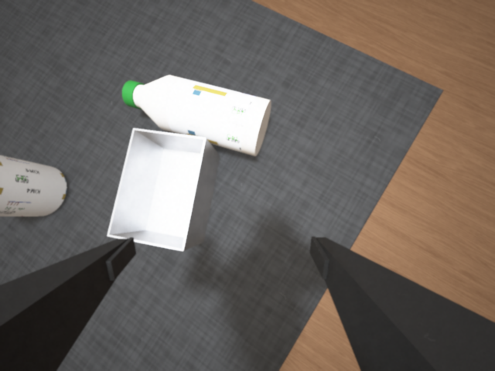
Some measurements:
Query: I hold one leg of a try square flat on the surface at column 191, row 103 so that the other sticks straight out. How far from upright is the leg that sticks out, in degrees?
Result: 11°
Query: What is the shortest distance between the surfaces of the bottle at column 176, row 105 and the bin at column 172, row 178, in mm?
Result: 5 mm
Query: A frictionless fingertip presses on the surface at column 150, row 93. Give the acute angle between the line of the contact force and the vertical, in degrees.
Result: 29°
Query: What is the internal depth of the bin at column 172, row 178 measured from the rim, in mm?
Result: 62 mm
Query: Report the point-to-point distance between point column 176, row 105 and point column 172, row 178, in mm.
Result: 92 mm
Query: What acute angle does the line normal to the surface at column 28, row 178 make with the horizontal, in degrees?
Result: 0°
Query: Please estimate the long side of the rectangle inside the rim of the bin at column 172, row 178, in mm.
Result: 105 mm
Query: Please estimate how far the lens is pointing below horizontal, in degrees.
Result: 81°
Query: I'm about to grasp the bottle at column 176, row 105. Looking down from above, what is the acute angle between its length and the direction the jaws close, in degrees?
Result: 18°
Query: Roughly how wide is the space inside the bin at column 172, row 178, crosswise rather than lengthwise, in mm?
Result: 73 mm
